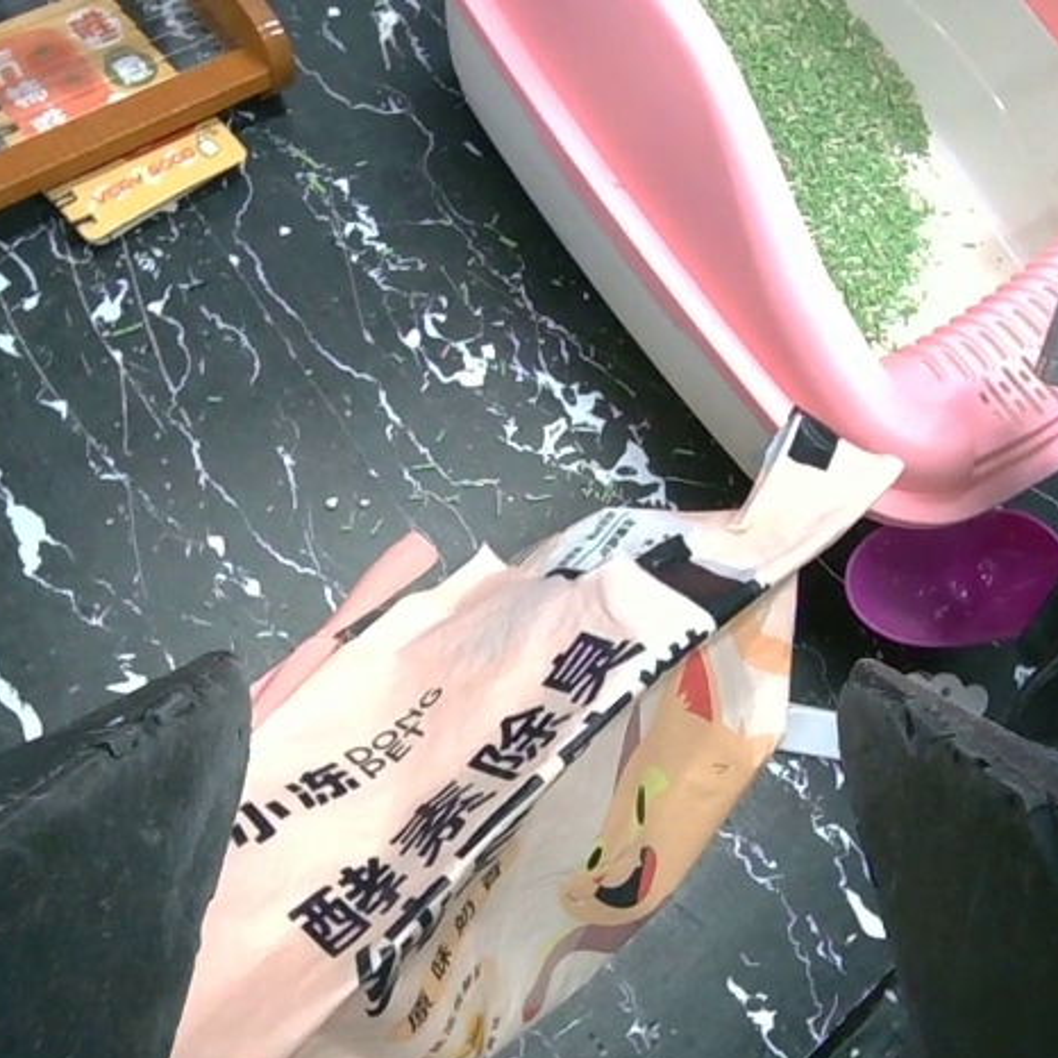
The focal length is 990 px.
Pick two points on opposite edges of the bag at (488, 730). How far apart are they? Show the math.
Physical size ≈ 14.0 cm
Endpoints: (351, 595), (662, 901)
Size in the image = √((662 − 351)² + (901 − 595)²) = 436 px
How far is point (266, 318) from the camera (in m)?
0.419
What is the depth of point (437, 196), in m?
0.458
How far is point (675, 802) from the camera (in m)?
0.307
